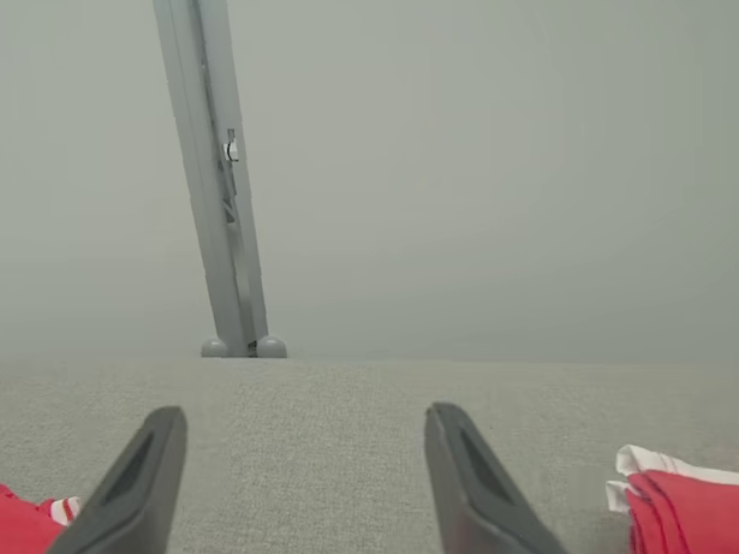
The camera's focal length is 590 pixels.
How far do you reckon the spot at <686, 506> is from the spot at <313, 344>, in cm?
58.5 centimetres
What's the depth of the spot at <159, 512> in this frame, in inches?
3.1 inches
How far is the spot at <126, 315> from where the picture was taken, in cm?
78.2 centimetres
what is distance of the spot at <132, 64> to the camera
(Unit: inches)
26.0 inches
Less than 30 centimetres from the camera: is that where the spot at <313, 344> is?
Nope
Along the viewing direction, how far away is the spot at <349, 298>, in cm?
75.1 centimetres
